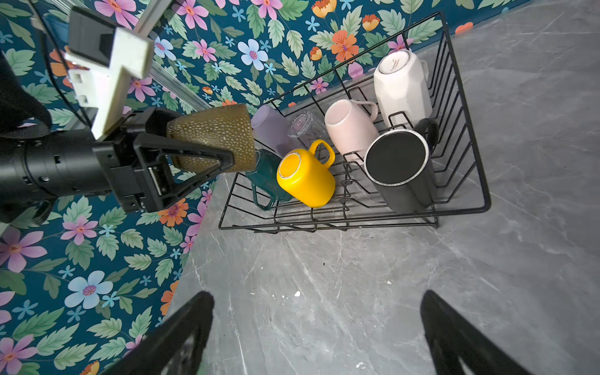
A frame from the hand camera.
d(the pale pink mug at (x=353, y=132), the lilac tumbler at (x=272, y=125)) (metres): 0.198
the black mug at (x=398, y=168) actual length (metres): 0.115
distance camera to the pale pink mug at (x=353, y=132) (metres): 0.355
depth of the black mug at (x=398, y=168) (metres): 0.260
